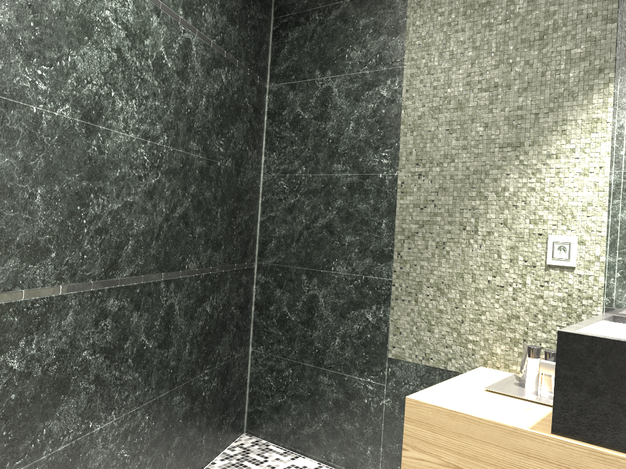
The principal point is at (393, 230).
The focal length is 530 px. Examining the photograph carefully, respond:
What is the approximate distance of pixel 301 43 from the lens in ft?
10.5

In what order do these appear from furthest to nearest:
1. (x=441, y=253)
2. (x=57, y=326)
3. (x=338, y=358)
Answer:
(x=338, y=358)
(x=441, y=253)
(x=57, y=326)

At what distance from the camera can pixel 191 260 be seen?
256 cm

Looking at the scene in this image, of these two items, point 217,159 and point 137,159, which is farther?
point 217,159

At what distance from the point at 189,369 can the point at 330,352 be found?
744 mm

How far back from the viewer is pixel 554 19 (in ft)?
7.67

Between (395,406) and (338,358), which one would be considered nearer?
(395,406)

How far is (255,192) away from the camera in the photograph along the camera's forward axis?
10.8 ft

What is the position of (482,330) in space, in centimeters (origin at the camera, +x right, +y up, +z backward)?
(41, -46, -247)

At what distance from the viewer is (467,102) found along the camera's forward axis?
256 centimetres

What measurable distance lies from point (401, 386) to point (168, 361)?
112cm

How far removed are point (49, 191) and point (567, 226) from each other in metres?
1.92

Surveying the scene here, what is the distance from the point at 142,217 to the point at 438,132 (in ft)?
4.59

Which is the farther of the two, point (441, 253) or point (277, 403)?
point (277, 403)

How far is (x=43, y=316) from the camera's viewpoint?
5.49ft

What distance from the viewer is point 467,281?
8.28ft

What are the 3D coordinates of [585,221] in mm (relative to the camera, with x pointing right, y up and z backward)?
(802, 38, -2229)

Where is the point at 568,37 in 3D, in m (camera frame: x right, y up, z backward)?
(0.75, 0.83, -2.30)

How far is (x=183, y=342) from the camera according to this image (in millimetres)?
2541

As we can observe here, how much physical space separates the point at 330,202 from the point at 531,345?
141 cm

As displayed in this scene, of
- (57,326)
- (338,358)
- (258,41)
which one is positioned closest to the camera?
(57,326)

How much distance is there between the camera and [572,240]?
2245 millimetres

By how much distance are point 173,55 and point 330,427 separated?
205 centimetres
